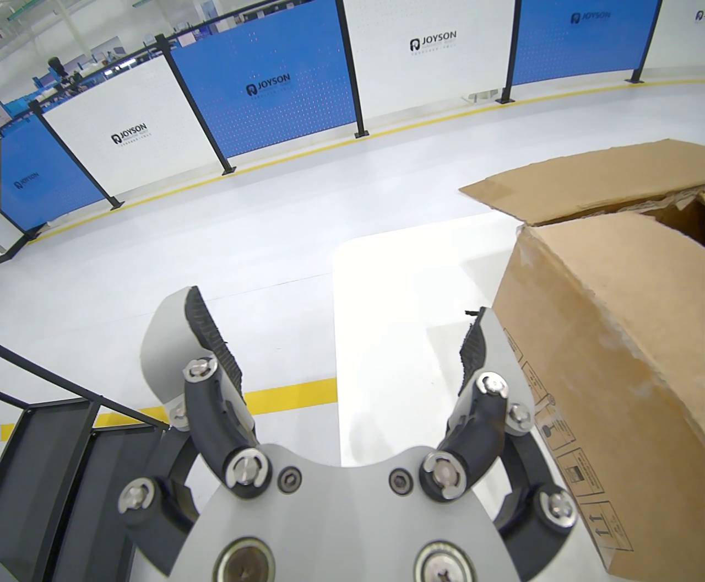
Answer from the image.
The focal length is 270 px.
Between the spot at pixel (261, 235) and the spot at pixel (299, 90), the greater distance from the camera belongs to the spot at pixel (299, 90).
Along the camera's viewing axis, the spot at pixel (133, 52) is 1.93 meters out.
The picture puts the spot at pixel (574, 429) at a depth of 0.18 meters.
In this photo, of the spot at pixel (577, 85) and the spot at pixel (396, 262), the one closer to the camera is the spot at pixel (396, 262).
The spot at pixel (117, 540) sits 0.76 meters from the camera.
